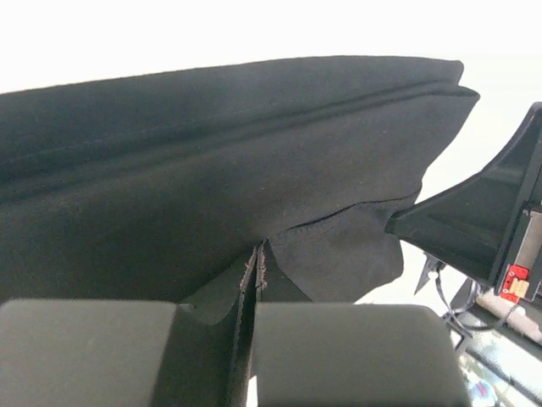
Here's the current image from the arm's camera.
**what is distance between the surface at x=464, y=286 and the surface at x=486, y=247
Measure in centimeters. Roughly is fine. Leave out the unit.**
57

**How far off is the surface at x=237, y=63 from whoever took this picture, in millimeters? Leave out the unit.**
102

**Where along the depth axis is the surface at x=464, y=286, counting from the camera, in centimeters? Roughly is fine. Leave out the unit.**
68

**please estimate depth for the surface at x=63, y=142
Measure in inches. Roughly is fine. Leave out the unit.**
3

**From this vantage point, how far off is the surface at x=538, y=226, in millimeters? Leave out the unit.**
161

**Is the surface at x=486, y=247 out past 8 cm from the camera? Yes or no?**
Yes.

